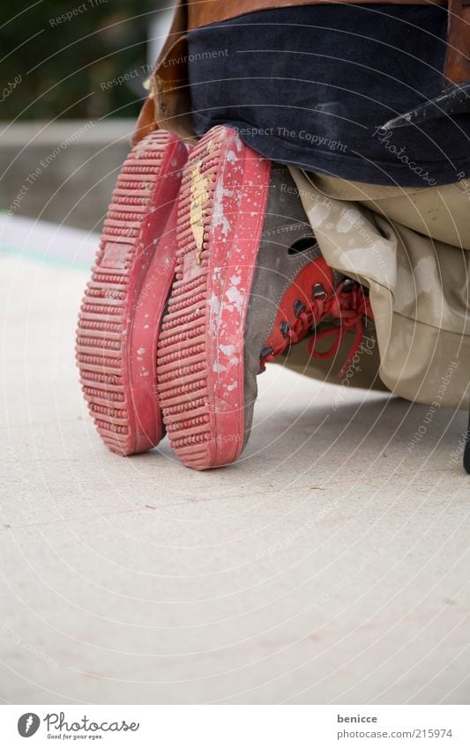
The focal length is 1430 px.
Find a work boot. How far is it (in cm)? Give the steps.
Position in the image: (240, 296)
Edges: (211, 465), (261, 159)
Apparent span = √((261 - 211)² + (465 - 159)²) = 310 px
Real span ≈ 28.0 cm
Depth = focal length × real span / apparent span = 1430 × 28.0 / 310 = 129.2 cm
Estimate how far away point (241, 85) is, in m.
1.33
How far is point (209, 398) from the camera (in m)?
1.26
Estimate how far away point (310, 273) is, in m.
1.30
